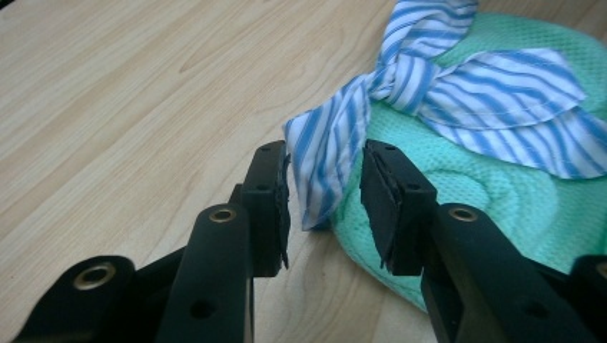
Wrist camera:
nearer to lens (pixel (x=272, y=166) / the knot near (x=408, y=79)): pixel (x=272, y=166)
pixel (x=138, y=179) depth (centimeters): 16.0
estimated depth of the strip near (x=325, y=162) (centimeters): 10.8
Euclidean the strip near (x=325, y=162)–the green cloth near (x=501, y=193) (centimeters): 7.6
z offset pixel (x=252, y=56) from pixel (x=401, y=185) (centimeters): 11.4
